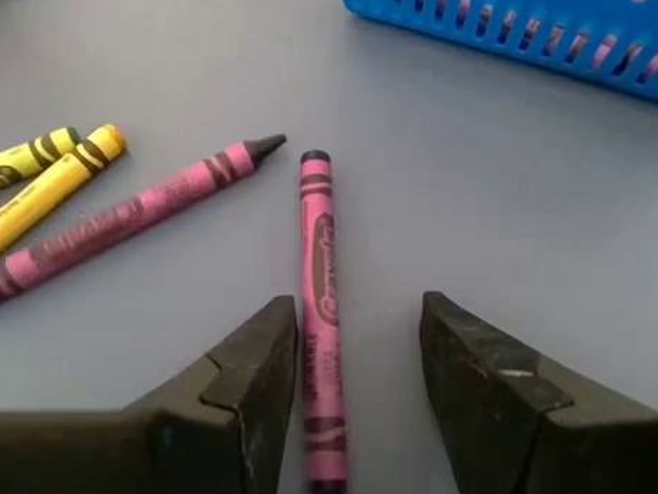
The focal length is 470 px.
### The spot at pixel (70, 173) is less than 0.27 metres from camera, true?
Yes.

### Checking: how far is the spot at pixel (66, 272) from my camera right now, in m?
Around 0.116 metres.

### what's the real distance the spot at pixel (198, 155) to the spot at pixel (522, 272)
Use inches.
Around 3.7 inches.

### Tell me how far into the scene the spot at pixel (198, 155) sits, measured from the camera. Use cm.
Around 13.4 centimetres.

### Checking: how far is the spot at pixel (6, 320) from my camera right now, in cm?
Around 11.0 centimetres.

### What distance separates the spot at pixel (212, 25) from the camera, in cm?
Around 16.3 centimetres.

